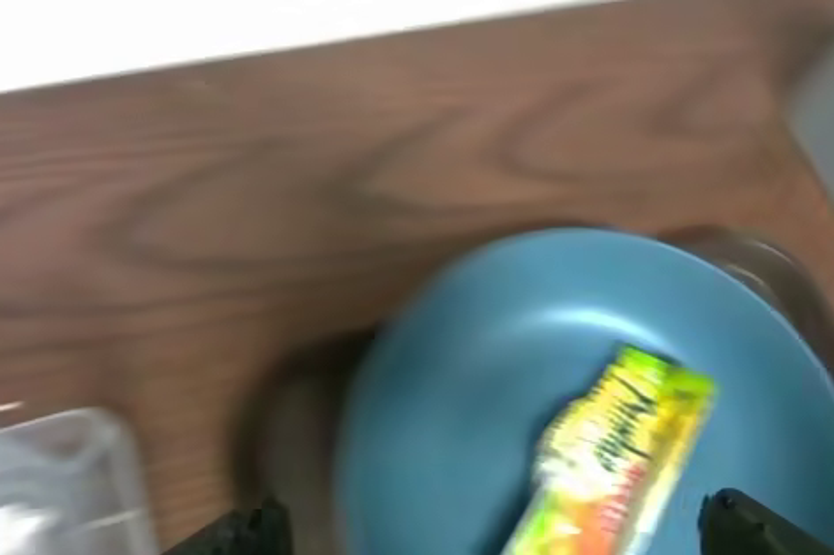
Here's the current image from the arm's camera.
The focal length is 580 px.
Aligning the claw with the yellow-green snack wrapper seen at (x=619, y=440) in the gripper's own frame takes 0.055m to the right and 0.083m down.
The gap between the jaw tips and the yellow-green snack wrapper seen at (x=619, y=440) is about 0.161m.
